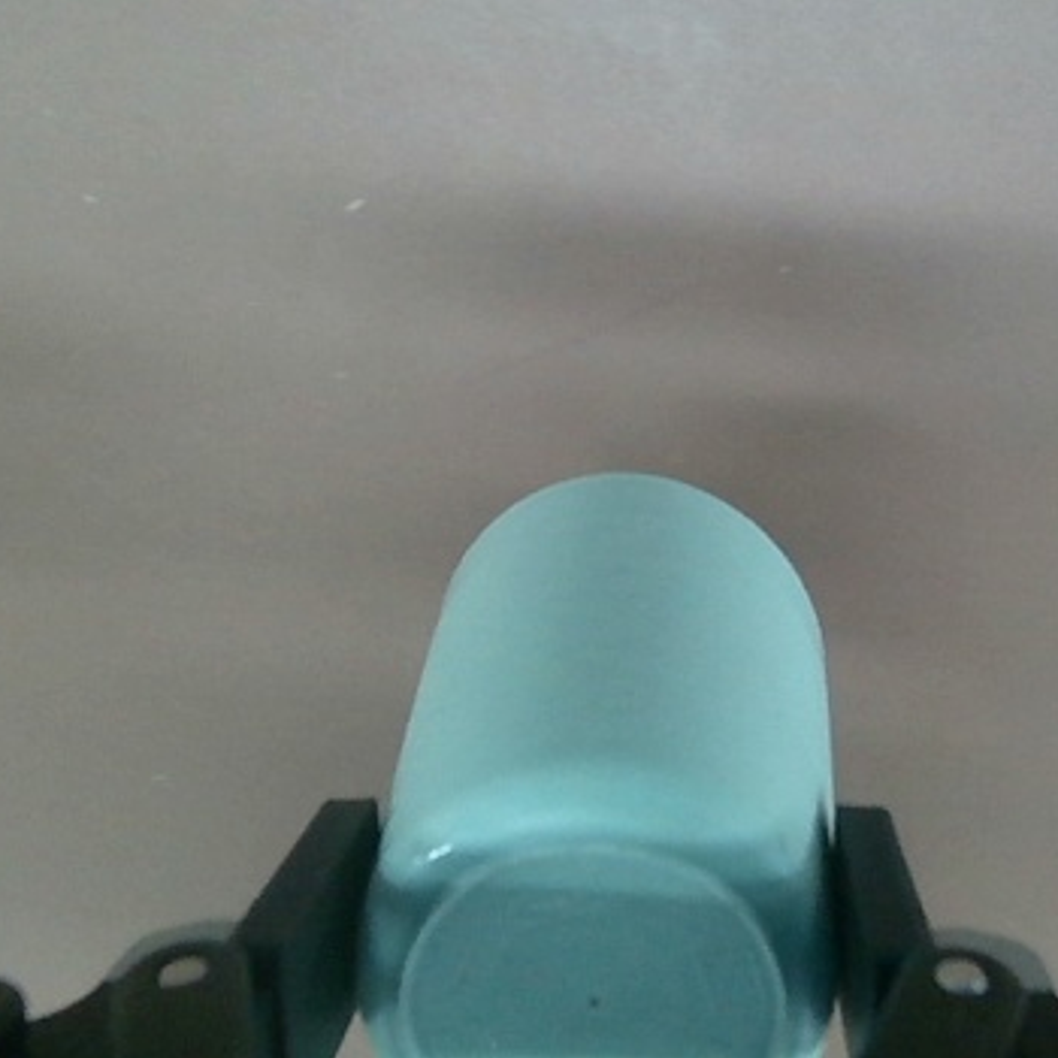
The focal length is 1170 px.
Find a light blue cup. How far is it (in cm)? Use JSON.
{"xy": [600, 917], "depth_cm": 12.7}
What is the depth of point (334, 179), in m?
0.380
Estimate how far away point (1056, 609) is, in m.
0.418
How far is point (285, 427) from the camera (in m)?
0.403
